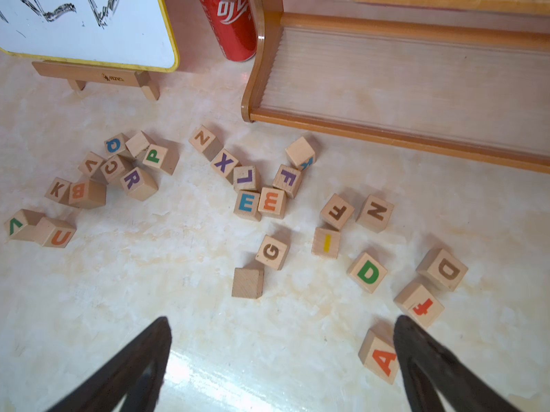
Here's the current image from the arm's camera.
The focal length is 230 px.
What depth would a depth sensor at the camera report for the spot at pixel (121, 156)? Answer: 0.345 m or so.
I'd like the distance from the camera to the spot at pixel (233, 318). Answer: The spot at pixel (233, 318) sits about 0.286 m away.
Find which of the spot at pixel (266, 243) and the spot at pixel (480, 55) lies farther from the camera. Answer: The spot at pixel (480, 55) is more distant.
